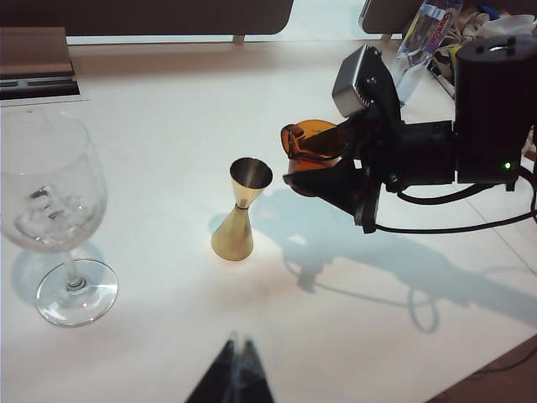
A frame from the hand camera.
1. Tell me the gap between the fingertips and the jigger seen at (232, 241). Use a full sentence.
The Euclidean distance from the gripper fingertips to the jigger seen at (232, 241) is 34.5 centimetres.
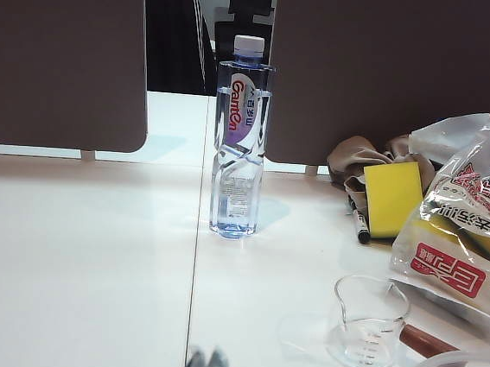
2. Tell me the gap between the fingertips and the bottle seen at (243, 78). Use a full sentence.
The Euclidean distance from the gripper fingertips to the bottle seen at (243, 78) is 35.6 centimetres.
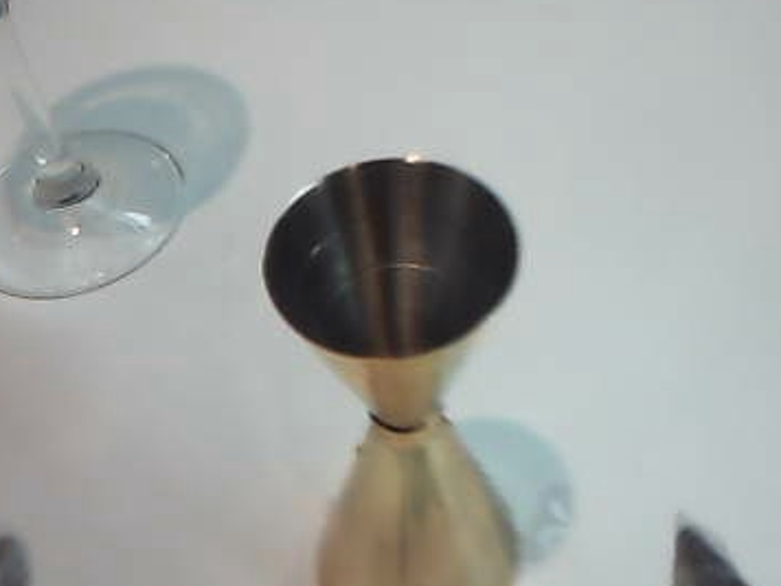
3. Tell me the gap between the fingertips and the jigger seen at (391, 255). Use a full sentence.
The Euclidean distance from the gripper fingertips to the jigger seen at (391, 255) is 8.6 centimetres.
